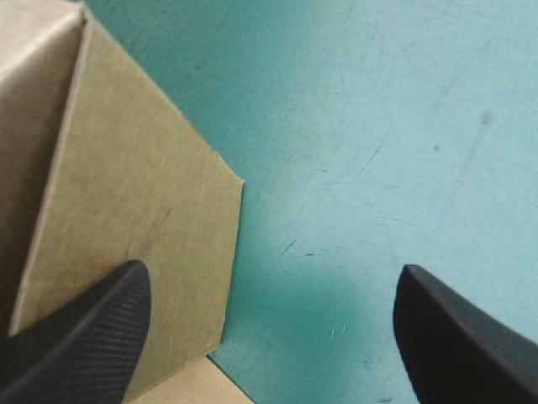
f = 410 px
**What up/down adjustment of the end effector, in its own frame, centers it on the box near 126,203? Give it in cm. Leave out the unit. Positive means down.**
-2.4

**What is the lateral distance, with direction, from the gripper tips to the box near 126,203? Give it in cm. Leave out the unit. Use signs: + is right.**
-4.3

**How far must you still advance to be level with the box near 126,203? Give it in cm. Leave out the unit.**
0.9

